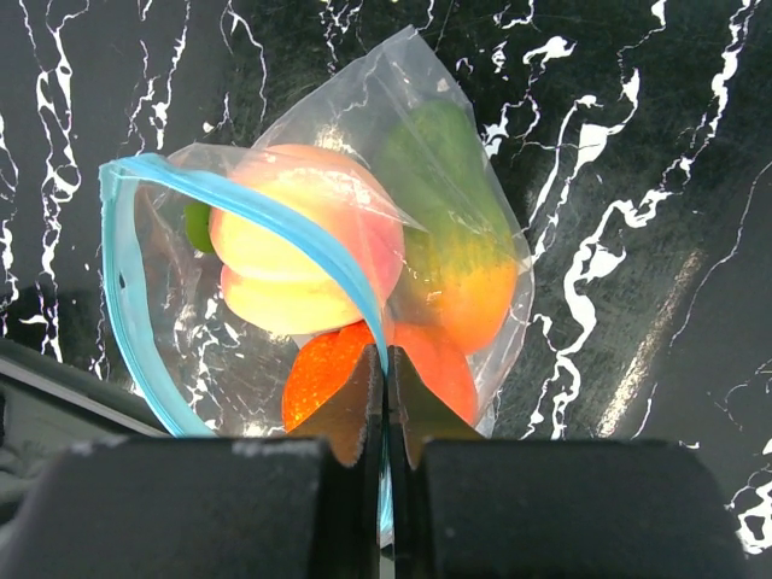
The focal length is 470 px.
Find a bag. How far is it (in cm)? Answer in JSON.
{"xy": [363, 228], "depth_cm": 16.0}
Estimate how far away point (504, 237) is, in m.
0.248
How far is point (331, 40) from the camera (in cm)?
24.5
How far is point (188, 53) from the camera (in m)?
0.262
